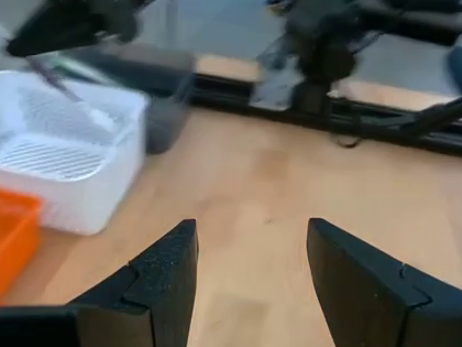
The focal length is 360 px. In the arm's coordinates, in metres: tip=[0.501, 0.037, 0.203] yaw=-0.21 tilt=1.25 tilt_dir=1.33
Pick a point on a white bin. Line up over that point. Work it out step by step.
White bin: pixel (0, 137)
Spot straight below the gripper: below the picture
Offset right in the picture ≈ -0.261 m
Offset up in the picture ≈ 0.285 m
Picture right, in the arm's axes = (cos(yaw), sin(yaw)) = (cos(-0.21), sin(-0.21)) = (0.978, -0.208)
Picture up, in the arm's axes = (-sin(yaw), cos(yaw)) = (0.208, 0.978)
Move = offset right * picture right + offset up * picture up = -0.261 * (0.978, -0.208) + 0.285 * (0.208, 0.978) = (-0.196, 0.333) m
Target = tip + move = (0.501, 0.037) + (-0.196, 0.333) = (0.305, 0.370) m
Distance to move = sqrt((-0.196)^2 + 0.333^2) = 0.386 m
Lined up before the move (within 0.02 m)? 0.386 >= 0.02, so no
